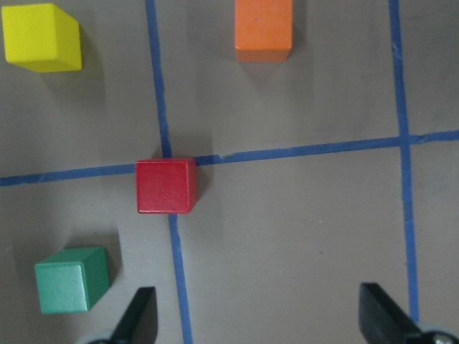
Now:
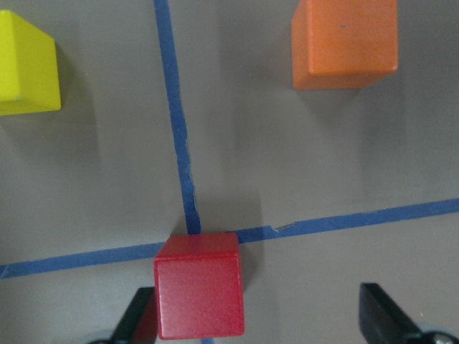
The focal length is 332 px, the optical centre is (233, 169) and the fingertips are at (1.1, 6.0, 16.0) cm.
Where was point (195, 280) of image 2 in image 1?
[160, 177]
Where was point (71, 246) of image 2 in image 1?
[85, 163]
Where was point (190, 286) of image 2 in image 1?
[157, 180]
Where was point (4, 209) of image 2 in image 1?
[42, 136]
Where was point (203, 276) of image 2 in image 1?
[165, 175]
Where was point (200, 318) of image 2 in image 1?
[163, 200]
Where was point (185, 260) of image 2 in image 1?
[155, 164]
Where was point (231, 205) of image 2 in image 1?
[192, 139]
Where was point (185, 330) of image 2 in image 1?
[153, 207]
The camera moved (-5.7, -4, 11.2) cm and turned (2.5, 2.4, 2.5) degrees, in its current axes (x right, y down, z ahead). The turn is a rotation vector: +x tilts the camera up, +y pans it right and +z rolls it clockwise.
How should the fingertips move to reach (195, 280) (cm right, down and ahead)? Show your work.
Same point in image 1: (160, 177)
Lens distortion: small
Corrected for the turn = (160, 177) rotated by (-2.5, -2.4, -2.5) degrees = (146, 195)
Parallax in y = 195 - 280 = -85 px
Pixels from centre = 195 - 169 = 26 px
Depth = (focal length * move down - pixels from centre * move ahead) / parallax = (332 * (-4) - 26 * 11.2) / (-85) = (-1328 - 291.2) / (-85) = -1619.2 / (-85) = 19.0 cm
Right of the camera = (x - centre x) * depth / focal length = (195 - 233) * 19.0 / 332 = -2.2 cm
Down from the camera = (y - centre y) * depth / focal length = (280 - 169) * 19.0 / 332 = 6.4 cm
From the fingertips = (right, down, depth) - fingertips = (-2.2, 6.4, 19.0) - (1.1, 6.0, 16.0) = (-3.3, 0.4, 3.0) cm
Would the fingertips close on that exact spot? no
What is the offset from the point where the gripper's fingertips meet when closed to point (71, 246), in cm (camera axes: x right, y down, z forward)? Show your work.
Same point in image 1: (85, 163)
Lens distortion: small
Corrected for the turn = (85, 163) rotated by (-2.5, -2.4, -2.5) degrees = (68, 184)
Parallax in y = 184 - 246 = -62 px
Pixels from centre = 184 - 169 = 15 px
Depth = (focal length * move down - pixels from centre * move ahead) / parallax = (332 * (-4) - 15 * 11.2) / (-62) = (-1328 - 168) / (-62) = -1496 / (-62) = 24.1 cm
Right of the camera = (x - centre x) * depth / focal length = (71 - 233) * 24.1 / 332 = -11.8 cm
Down from the camera = (y - centre y) * depth / focal length = (246 - 169) * 24.1 / 332 = 5.6 cm
From the fingertips = (right, down, depth) - fingertips = (-11.8, 5.6, 24.1) - (1.1, 6.0, 16.0) = (-12.9, -0.4, 8.1) cm
Would the fingertips close on that exact spot? no
